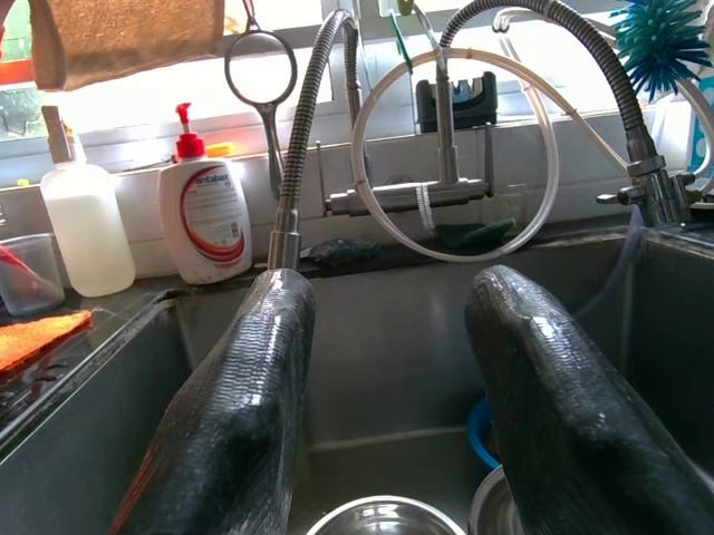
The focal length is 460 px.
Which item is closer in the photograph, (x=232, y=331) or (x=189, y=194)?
(x=232, y=331)

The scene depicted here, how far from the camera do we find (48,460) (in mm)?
266

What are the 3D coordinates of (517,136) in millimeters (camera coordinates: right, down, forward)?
(176, -147, 492)

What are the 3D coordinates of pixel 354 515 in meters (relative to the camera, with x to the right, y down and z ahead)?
(-0.004, 0.201, 0.357)

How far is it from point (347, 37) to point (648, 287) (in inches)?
15.72

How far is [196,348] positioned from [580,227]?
45.2 centimetres

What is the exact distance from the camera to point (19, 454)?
9.72 inches

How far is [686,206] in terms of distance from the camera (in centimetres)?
32.9

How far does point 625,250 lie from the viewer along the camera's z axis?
479 millimetres

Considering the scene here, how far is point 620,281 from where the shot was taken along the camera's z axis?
488mm

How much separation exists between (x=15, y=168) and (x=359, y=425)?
0.54 meters

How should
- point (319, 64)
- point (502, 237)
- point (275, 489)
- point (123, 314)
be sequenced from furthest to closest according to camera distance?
point (502, 237) > point (123, 314) > point (319, 64) > point (275, 489)

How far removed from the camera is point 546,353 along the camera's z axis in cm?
6.5

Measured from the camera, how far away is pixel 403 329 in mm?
493

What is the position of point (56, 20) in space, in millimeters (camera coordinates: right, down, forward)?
(-306, -251, 445)

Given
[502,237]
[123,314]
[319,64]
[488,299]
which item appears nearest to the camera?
[488,299]

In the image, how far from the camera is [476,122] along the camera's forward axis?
50.1 cm

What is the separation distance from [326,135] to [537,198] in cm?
24.9

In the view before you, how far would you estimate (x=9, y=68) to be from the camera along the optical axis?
458mm

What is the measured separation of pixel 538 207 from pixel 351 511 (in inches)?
14.36

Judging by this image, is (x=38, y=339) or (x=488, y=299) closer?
(x=488, y=299)

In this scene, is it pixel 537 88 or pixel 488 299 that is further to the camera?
pixel 537 88

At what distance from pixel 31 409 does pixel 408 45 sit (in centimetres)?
43.6
